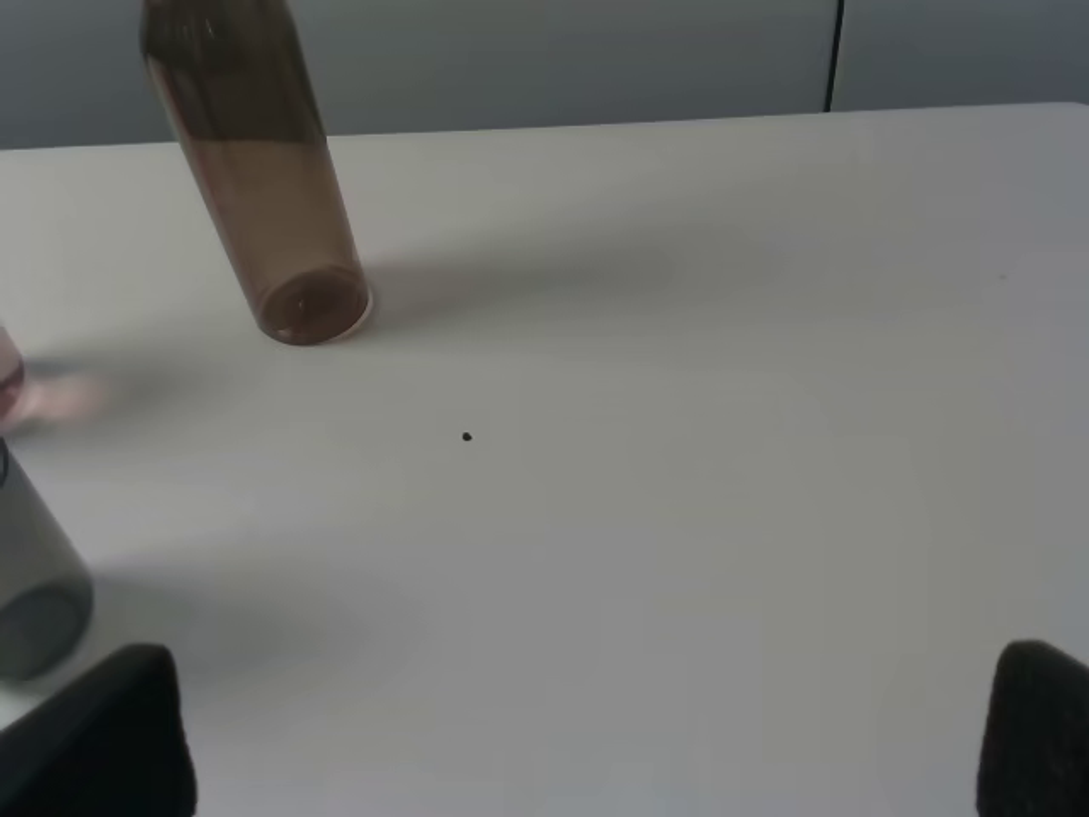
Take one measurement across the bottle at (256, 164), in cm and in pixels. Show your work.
True size ≈ 6.2 cm
Endpoints: (196, 182), (327, 145)
Size in pixels = √((327 − 196)² + (182 − 145)²) = 136 px
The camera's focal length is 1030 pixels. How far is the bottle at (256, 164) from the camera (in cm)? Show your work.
Depth = focal length × true size ÷ size in pixels = 1030 × 6.2 ÷ 136 = 47.0 cm
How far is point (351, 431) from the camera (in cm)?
50.2
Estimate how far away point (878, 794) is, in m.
0.369
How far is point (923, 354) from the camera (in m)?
0.513
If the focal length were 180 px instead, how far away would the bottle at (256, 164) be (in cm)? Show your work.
Depth = focal length × true size ÷ size in pixels = 180 × 6.2 ÷ 136 = 8.2 cm
